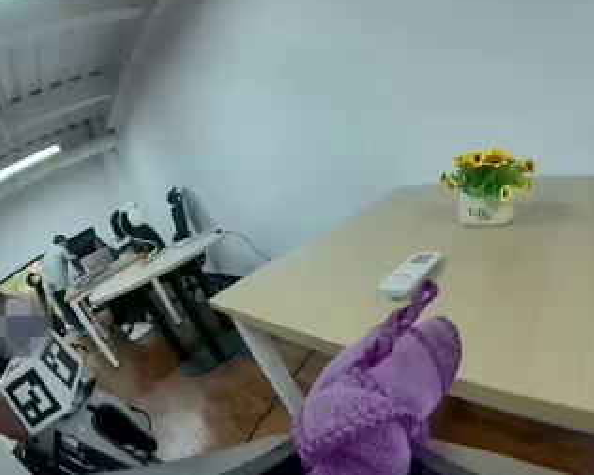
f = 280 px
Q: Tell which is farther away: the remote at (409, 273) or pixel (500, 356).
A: the remote at (409, 273)
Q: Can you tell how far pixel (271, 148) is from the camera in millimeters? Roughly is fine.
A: approximately 1909mm
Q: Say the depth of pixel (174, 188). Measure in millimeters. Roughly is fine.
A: approximately 3268mm
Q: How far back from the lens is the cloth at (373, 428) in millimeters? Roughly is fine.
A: approximately 72mm
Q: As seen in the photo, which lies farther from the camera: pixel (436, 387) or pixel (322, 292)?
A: pixel (322, 292)
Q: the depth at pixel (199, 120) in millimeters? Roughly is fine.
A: approximately 2435mm
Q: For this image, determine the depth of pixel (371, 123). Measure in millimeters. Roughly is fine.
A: approximately 1305mm
